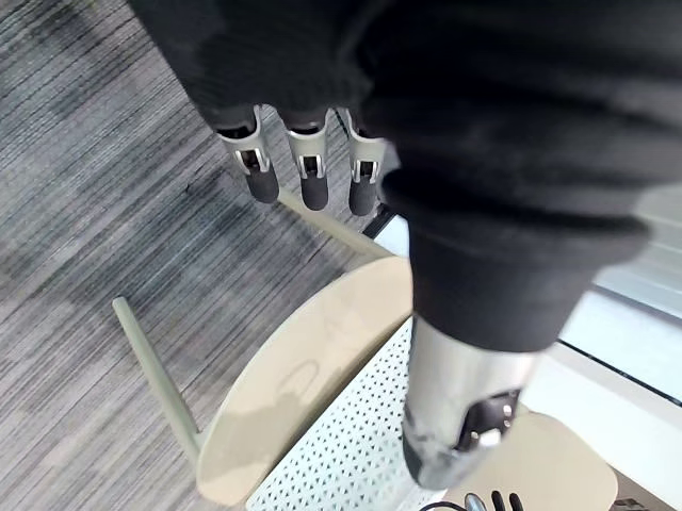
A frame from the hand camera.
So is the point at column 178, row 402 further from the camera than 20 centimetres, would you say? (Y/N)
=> Y
